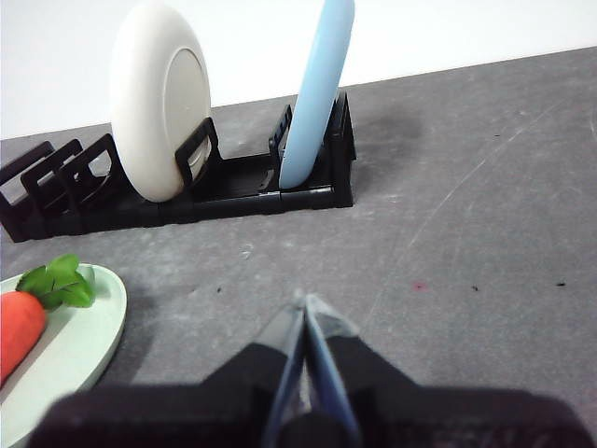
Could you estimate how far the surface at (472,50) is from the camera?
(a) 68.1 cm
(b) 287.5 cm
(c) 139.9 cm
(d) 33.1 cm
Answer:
a
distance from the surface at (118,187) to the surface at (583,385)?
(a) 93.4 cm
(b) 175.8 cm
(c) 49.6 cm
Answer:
c
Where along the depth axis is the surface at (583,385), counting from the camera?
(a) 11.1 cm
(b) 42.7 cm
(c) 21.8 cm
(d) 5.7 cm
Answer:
c
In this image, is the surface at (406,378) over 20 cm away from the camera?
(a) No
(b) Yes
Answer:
a
